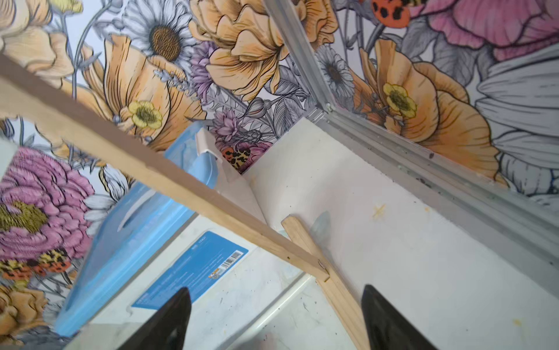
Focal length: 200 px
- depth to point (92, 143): 10.9 cm
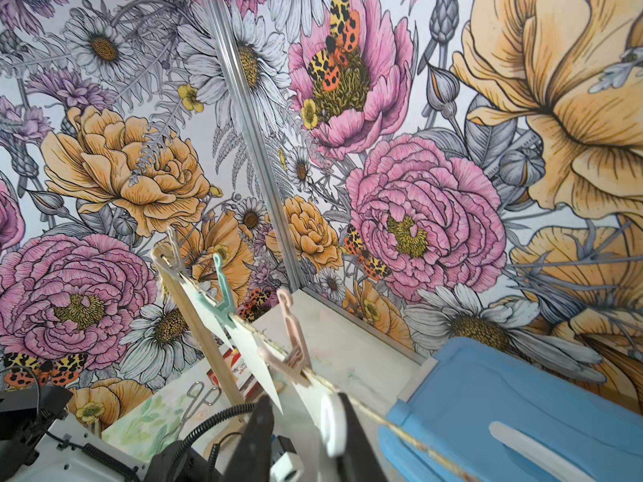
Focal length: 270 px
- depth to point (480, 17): 35.5 cm
